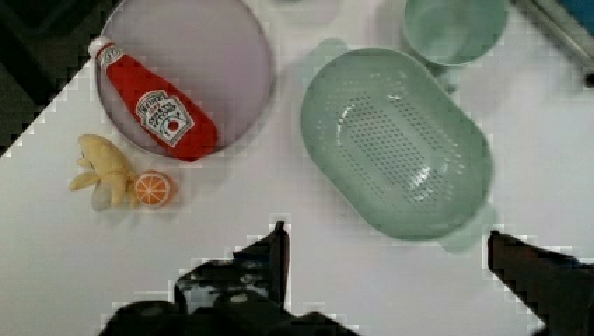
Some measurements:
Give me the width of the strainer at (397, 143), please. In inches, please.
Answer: The span of the strainer at (397, 143) from edge to edge is 6.7 inches.
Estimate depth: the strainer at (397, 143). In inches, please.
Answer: Looking through the camera, the strainer at (397, 143) is about 21.0 inches away.
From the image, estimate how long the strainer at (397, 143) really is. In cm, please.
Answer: The actual length of the strainer at (397, 143) is close to 25.3 centimeters.
